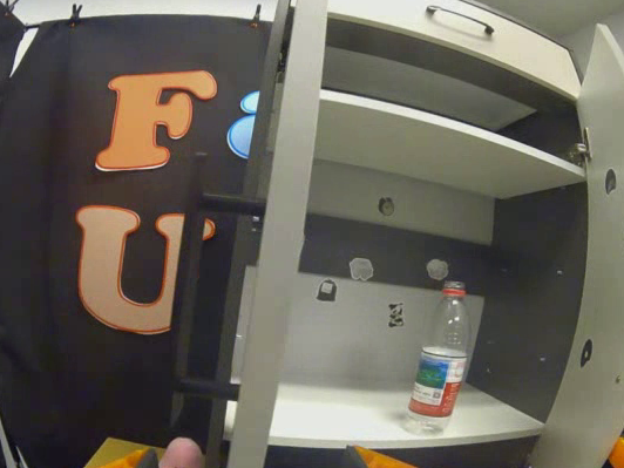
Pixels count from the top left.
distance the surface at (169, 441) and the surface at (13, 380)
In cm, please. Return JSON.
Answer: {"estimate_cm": 42.5}
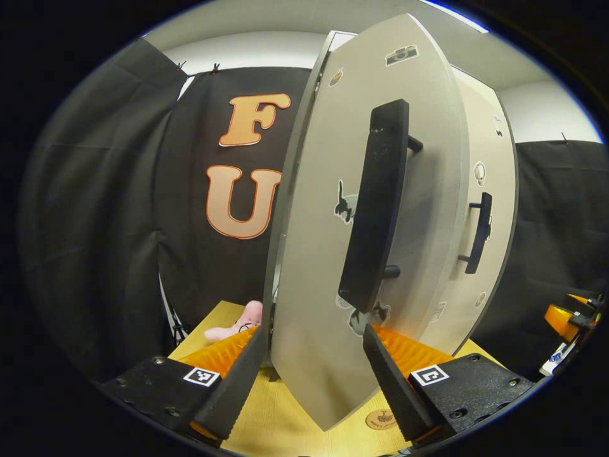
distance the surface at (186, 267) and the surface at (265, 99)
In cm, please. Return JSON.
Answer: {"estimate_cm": 88.9}
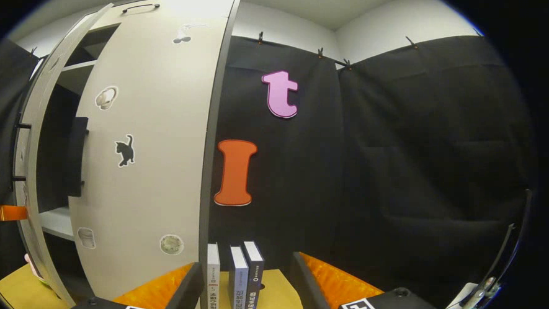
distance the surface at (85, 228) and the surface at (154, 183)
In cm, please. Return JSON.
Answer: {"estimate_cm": 18.0}
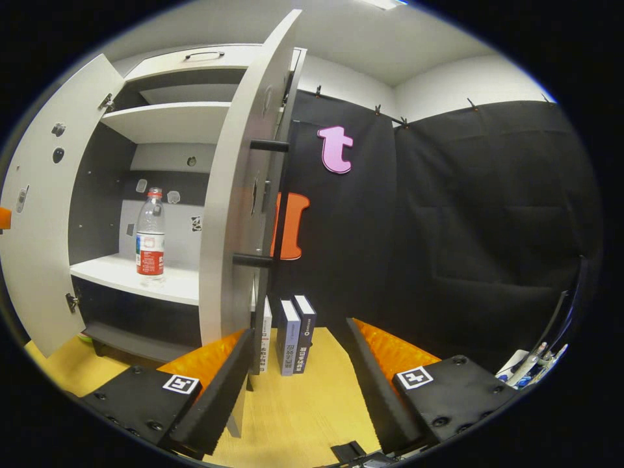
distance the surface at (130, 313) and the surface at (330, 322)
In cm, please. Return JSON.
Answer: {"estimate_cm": 85.4}
